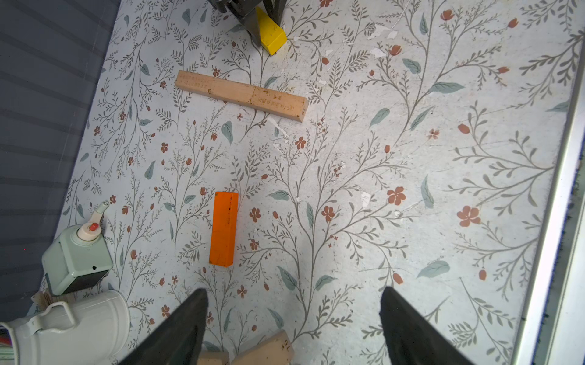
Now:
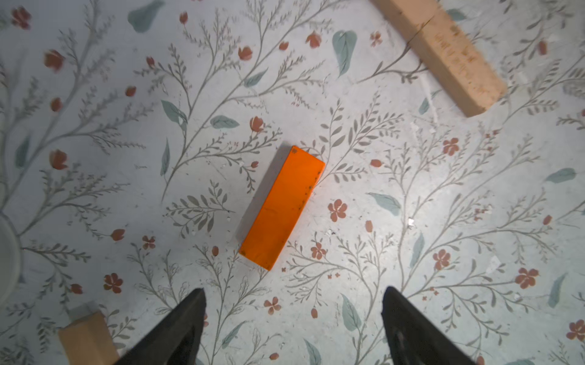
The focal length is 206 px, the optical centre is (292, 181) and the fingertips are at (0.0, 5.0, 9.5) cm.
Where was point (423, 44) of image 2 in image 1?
[256, 106]
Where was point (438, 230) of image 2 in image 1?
[317, 195]
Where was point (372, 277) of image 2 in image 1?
[290, 246]
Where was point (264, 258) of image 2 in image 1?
[221, 260]
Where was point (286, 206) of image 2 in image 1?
[222, 225]
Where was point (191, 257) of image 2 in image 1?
[194, 279]
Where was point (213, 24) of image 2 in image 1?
[173, 157]
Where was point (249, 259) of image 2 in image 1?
[220, 266]
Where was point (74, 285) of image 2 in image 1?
[151, 319]
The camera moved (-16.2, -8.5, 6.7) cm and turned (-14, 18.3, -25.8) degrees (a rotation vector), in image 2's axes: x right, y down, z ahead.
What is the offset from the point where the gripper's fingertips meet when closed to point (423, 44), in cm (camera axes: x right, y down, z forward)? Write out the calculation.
Match in image 1: (256, 106)
Lens distortion: small
Corrected for the turn = (256, 106) rotated by (14, -18.3, 25.8) degrees = (233, 5)
Parallax in x = 233 − 423 = -190 px
Pixels from centre = 233 − 292 = -59 px
Depth = (focal length × move right − pixels from centre × move ahead) ÷ parallax = (206 × (-16.2) − (-59) × 6.7) ÷ (-190) = (-3337.2 − (-395.3)) ÷ (-190) = -2941.9 ÷ (-190) = 15.5 cm
Right of the camera ≈ 9.9 cm
Down from the camera ≈ -9.7 cm
Offset = (right, down, depth) − fingertips = (9.9, -9.7, 15.5) − (0.0, 5.0, 9.5) = (9.9, -14.7, 6.0) cm
Between the fingers? no
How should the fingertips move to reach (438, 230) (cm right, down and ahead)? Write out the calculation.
Match in image 1: (317, 195)
Lens distortion: small
Corrected for the turn = (317, 195) rotated by (14, -18.3, 25.8) degrees = (255, 140)
Parallax in x = 255 − 438 = -183 px
Pixels from centre = 255 − 292 = -37 px
Depth = (focal length × move right − pixels from centre × move ahead) ÷ parallax = (206 × (-16.2) − (-37) × 6.7) ÷ (-183) = (-3337.2 − (-247.9)) ÷ (-183) = -3089.3 ÷ (-183) = 16.9 cm
Right of the camera ≈ 12.0 cm
Down from the camera ≈ 3.8 cm
Offset = (right, down, depth) − fingertips = (12.0, 3.8, 16.9) − (0.0, 5.0, 9.5) = (12.0, -1.2, 7.4) cm
Between the fingers? no
